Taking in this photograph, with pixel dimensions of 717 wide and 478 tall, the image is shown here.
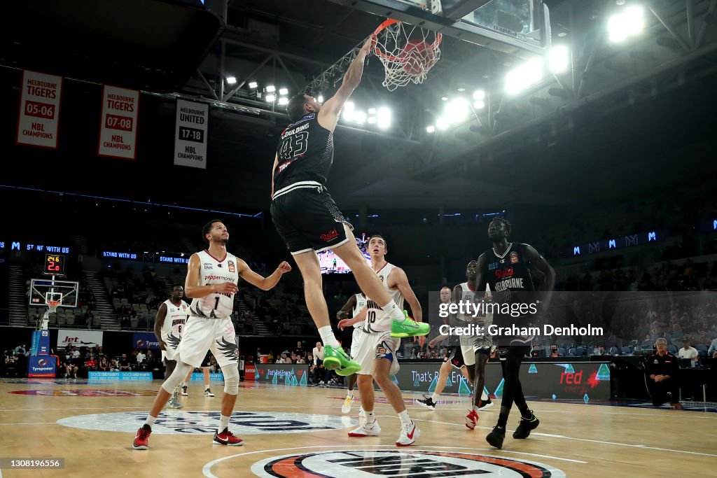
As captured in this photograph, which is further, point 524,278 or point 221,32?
point 221,32

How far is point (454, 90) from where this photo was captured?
18656 millimetres

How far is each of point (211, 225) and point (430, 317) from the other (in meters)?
20.9

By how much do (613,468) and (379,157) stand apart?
860 inches

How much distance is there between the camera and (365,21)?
18172mm

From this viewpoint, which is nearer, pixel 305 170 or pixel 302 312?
pixel 305 170

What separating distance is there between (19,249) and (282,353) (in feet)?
54.9

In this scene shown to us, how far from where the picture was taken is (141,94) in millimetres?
17234

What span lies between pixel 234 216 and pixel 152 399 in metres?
28.0

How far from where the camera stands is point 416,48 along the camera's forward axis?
10305 mm

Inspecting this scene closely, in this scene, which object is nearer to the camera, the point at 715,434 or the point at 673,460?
the point at 673,460

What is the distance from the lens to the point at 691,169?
24.9m

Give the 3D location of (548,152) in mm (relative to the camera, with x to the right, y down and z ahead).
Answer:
(7747, -3538, 24031)

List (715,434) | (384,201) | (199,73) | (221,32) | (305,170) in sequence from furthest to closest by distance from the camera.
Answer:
(384,201) > (199,73) > (221,32) > (715,434) > (305,170)

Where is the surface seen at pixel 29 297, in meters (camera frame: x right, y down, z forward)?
(-12.54, 2.24, 22.50)

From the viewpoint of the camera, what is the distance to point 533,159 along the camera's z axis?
24.8m

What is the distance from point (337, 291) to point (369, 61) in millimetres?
18191

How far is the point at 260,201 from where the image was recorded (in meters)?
34.1

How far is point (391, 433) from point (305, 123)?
377 cm

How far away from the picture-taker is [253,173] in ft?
109

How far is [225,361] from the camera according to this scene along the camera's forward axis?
5.68 metres

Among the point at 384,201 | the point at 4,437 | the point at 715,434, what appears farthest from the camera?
the point at 384,201

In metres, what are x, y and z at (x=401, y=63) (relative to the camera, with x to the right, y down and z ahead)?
(0.72, -2.96, 9.92)
